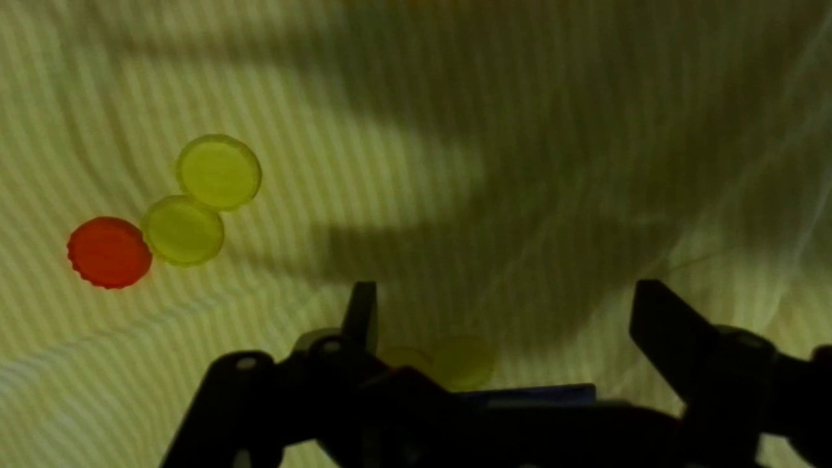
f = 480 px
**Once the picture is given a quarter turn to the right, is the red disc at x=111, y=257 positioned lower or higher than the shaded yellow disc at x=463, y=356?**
Higher.

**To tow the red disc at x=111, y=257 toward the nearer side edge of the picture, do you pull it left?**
Yes.

